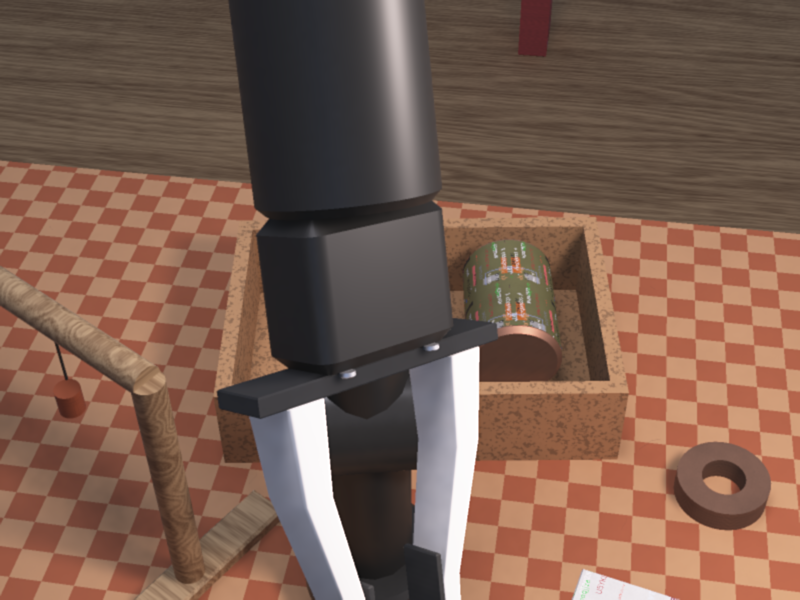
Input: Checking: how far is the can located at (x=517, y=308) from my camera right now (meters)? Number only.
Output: 0.942
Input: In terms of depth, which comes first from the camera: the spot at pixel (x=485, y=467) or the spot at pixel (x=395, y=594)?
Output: spot at pixel (x=395, y=594)
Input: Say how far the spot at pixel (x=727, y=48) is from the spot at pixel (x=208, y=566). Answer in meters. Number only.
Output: 2.221
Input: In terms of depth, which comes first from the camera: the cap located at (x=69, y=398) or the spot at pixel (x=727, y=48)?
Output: cap located at (x=69, y=398)
